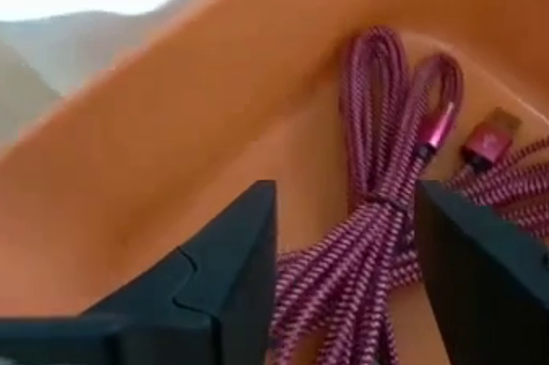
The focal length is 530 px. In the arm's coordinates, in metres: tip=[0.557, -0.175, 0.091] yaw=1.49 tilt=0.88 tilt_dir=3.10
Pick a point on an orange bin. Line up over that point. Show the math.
Orange bin: at (276, 8)
Spot straight below the gripper: (352, 270)
Gap right in the picture ≈ -0.022 m
Gap up in the picture ≈ 0.077 m
Picture right, in the arm's axes = (cos(yaw), sin(yaw)) = (cos(1.49), sin(1.49)) = (0.081, 0.997)
Picture up, in the arm's axes = (-sin(yaw), cos(yaw)) = (-0.997, 0.081)
Move = gap right × picture right + gap up × picture up = -0.022 × (0.081, 0.997) + 0.077 × (-0.997, 0.081) = (-0.079, -0.016) m
New position = tip + move = (0.557, -0.175) + (-0.079, -0.016) = (0.478, -0.191) m
Distance to move = √((-0.079)² + (-0.016)²) = 0.081 m
Lined up already (within 0.02 m)? 0.081 ≥ 0.02, so no
